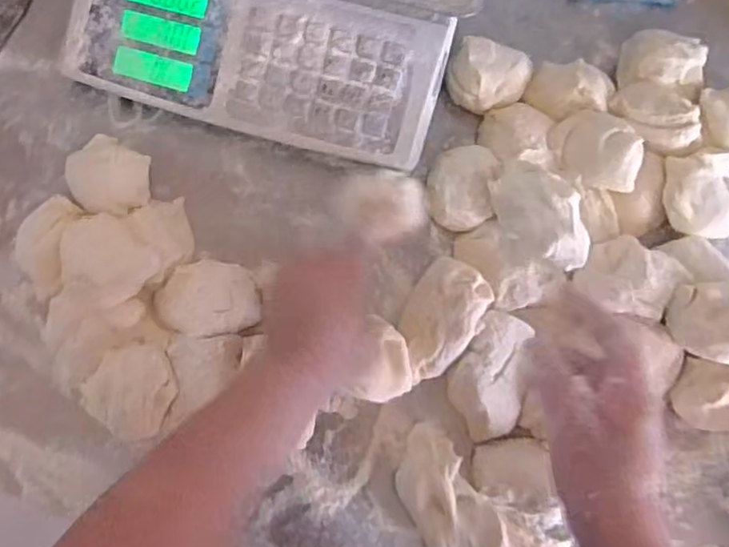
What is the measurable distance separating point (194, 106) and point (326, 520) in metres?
0.33

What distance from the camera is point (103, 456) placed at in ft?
1.55

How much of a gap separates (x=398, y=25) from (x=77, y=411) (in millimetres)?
383

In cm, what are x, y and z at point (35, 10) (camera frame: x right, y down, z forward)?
(-30.6, -24.2, 51.7)

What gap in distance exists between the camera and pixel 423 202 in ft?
1.71

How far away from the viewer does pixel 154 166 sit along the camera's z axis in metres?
0.51

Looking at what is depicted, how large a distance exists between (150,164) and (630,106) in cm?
39.3

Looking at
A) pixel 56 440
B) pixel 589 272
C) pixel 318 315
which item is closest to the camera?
pixel 318 315

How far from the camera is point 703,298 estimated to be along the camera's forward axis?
492 millimetres

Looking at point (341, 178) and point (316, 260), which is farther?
point (341, 178)

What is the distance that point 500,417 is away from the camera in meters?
0.49

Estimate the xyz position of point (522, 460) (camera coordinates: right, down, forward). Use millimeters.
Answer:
(102, 122, 484)

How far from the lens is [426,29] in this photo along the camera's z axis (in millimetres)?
477

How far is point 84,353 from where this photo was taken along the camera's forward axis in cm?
46.2

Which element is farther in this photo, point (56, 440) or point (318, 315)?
point (56, 440)

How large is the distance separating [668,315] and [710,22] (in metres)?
0.28

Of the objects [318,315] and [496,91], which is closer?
[318,315]

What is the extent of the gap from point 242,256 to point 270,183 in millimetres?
66

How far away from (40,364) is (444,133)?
15.08 inches

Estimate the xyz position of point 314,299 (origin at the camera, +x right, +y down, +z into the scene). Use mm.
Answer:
(-35, 15, 418)

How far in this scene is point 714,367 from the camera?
49.9 centimetres

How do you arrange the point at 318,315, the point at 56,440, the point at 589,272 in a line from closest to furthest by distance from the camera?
1. the point at 318,315
2. the point at 56,440
3. the point at 589,272

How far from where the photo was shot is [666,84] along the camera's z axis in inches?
21.75
